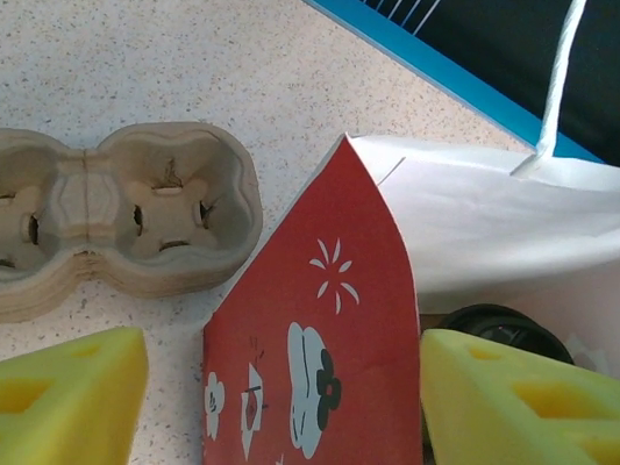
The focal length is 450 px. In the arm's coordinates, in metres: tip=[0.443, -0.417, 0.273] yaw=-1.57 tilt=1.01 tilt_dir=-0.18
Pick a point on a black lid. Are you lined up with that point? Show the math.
Black lid: at (503, 326)
Spot straight below the gripper: (182, 410)
Error right in the image ≈ 0.161 m
Error up in the image ≈ 0.040 m
Image right, in the arm's axes = (cos(yaw), sin(yaw)) = (cos(-1.57), sin(-1.57)) = (0.001, -1.000)
Image up, in the arm's axes = (-sin(yaw), cos(yaw)) = (1.000, 0.001)
Move = error right · image right + error up · image up = 0.161 · (0.001, -1.000) + 0.040 · (1.000, 0.001) = (0.040, -0.161) m
Goal = tip + move = (0.443, -0.417) + (0.040, -0.161) = (0.483, -0.578) m
Distance to move = √(0.040² + (-0.161)²) = 0.166 m
Lined up (within 0.02 m)? 0.166 ≥ 0.02, so no
